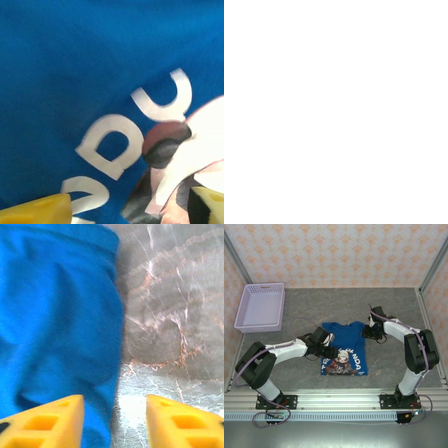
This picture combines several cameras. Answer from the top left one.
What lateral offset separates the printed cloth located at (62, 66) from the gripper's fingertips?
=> That's 3.0 cm to the left.
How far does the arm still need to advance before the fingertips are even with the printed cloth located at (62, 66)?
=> Something like 2.7 cm.
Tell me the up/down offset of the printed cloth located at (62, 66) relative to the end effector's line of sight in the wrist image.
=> 5.0 cm up in the wrist view.
